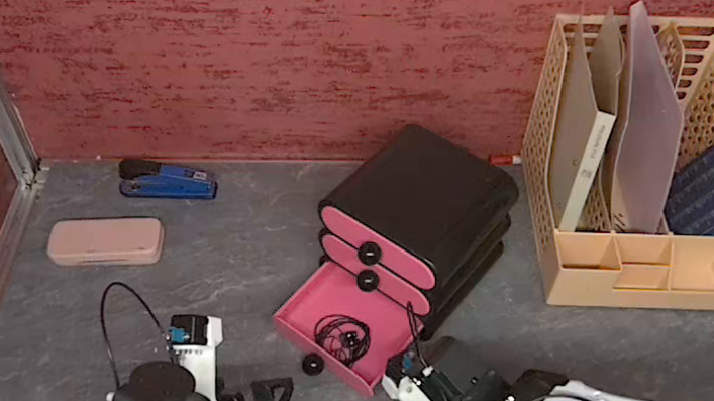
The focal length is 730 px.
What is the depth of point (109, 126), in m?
1.217
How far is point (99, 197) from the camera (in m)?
1.190
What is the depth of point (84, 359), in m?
0.999
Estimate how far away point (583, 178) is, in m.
0.949
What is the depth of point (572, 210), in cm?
99.7
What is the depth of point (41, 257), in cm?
109.4
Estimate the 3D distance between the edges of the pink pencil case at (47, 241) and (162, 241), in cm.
17.3
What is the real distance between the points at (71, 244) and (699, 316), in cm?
92.8
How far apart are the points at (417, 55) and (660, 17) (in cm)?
35.0
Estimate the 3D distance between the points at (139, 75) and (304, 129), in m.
0.274
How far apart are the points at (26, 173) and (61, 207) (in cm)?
13.2
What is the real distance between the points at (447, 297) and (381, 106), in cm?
36.8
